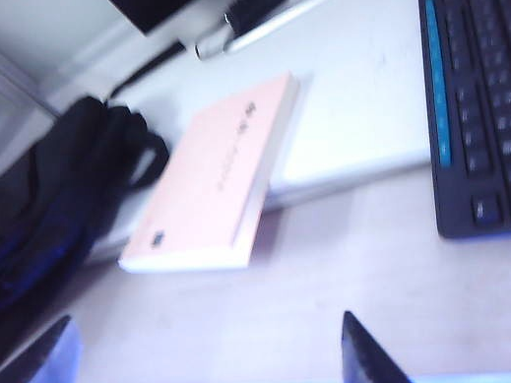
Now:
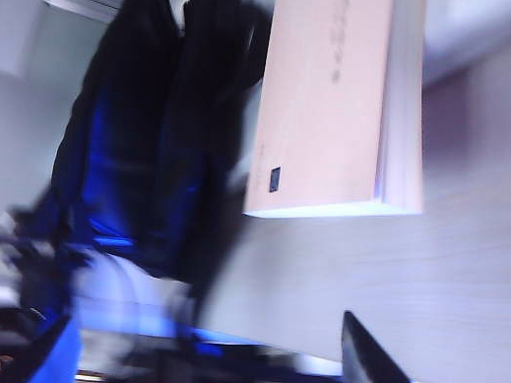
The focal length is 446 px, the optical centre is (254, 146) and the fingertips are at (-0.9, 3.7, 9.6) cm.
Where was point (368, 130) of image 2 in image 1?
[234, 216]
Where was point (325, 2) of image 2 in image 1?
[221, 147]
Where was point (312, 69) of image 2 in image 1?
[204, 180]
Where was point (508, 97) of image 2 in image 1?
[300, 227]
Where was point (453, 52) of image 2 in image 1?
[280, 194]
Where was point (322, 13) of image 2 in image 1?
[218, 152]
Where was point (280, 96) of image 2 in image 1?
[173, 192]
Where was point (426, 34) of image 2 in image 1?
[270, 181]
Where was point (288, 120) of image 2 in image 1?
[178, 205]
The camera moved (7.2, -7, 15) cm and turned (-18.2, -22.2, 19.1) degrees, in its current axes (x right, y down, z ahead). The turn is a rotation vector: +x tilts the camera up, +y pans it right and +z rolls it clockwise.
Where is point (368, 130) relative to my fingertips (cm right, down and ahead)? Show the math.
In image 1: (234, 216)
Lens distortion: small
Corrected for the turn = (234, 216) rotated by (18.2, 22.2, -19.1) degrees = (413, 46)
Parallax in y = 46 - 130 = -84 px
Pixels from centre = 46 - 146 = -100 px
Depth = (focal length · move down - pixels from centre · move ahead) / parallax = (446 · (-7) - (-100) · 15) / (-84) = (-3122 - (-1500)) / (-84) = -1622 / (-84) = 19.3 cm
Right of the camera = (x - centre x) · depth / focal length = (368 - 254) · 19.3 / 446 = 4.9 cm
Down from the camera = (y - centre y) · depth / focal length = (130 - 146) · 19.3 / 446 = -0.7 cm
From the fingertips = (right, down, depth) - fingertips = (4.9, -0.7, 19.3) - (-0.9, 3.7, 9.6) = (5.8, -4.4, 9.7) cm
Between the fingers? no
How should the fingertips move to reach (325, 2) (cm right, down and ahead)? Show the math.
In image 1: (221, 147)
Lens distortion: small
Corrected for the turn = (221, 147) rotated by (18.2, 22.2, -19.1) degrees = (376, -21)
Parallax in x = 376 - 325 = 51 px
Pixels from centre = 376 - 254 = 122 px
Depth = (focal length · move right - pixels from centre · move ahead) / parallax = (446 · 7.2 - 122 · 15) / 51 = (3211.2 - 1830) / 51 = 1381.2 / 51 = 27.1 cm
Right of the camera = (x - centre x) · depth / focal length = (325 - 254) · 27.1 / 446 = 4.3 cm
Down from the camera = (y - centre y) · depth / focal length = (2 - 146) · 27.1 / 446 = -8.7 cm
From the fingertips = (right, down, depth) - fingertips = (4.3, -8.7, 27.1) - (-0.9, 3.7, 9.6) = (5.2, -12.4, 17.5) cm
Between the fingers? no
